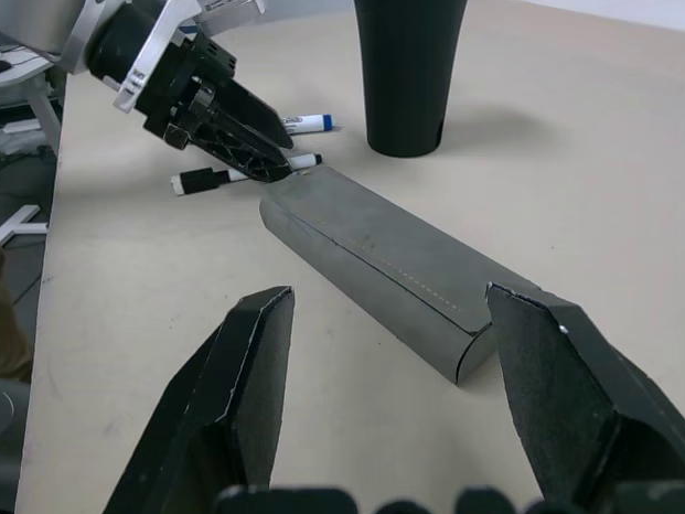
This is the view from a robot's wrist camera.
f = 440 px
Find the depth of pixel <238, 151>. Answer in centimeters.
It's about 27.8cm away.
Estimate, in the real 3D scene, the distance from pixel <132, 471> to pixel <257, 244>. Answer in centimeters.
It comes to 20.3cm.
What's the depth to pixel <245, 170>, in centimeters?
That's 28.7cm.
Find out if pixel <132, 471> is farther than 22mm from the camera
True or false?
true
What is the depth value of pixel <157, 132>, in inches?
Roughly 10.2in.
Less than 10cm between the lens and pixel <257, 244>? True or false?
false
